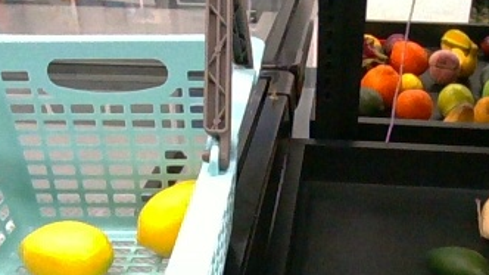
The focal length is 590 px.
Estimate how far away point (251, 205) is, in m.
0.63
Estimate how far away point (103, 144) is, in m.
0.55
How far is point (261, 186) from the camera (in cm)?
66.8
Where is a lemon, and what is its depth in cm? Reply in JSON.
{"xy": [69, 253], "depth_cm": 48.3}
